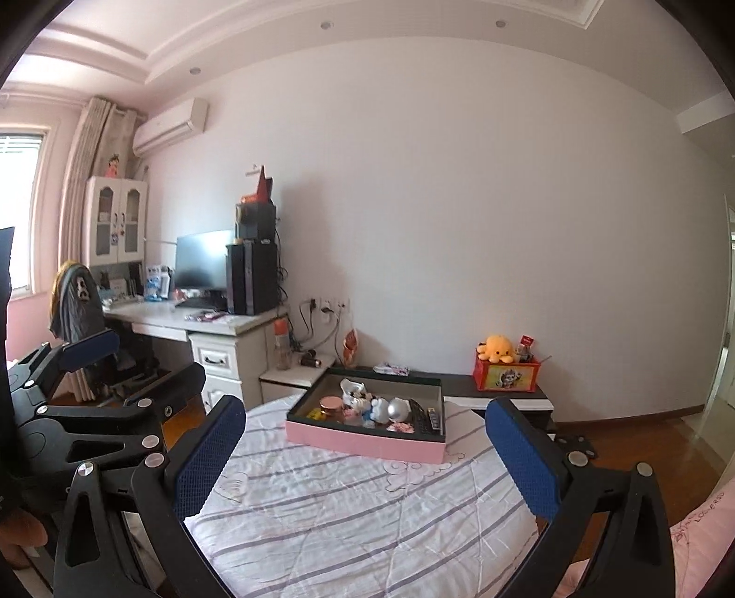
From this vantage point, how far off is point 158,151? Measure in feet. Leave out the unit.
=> 6.0
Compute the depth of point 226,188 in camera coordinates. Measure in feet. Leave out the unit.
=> 5.6
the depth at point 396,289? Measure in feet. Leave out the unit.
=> 5.2
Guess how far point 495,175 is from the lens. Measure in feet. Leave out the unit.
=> 4.6
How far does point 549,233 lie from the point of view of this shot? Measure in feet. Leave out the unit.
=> 4.5
